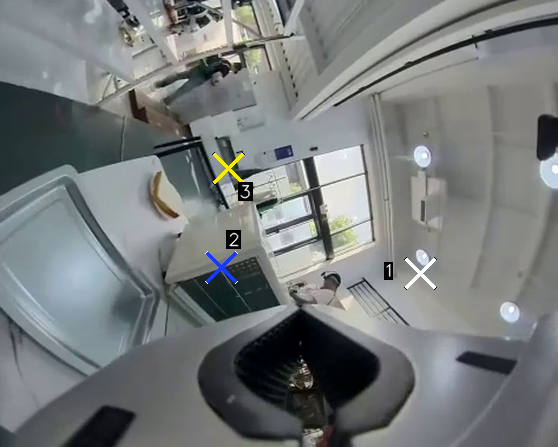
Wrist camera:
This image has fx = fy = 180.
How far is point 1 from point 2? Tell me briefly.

Around 690 cm.

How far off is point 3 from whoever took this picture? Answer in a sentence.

It's roughly 384 cm from the lens.

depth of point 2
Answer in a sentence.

I'd estimate 40 cm.

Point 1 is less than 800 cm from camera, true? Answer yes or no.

Yes

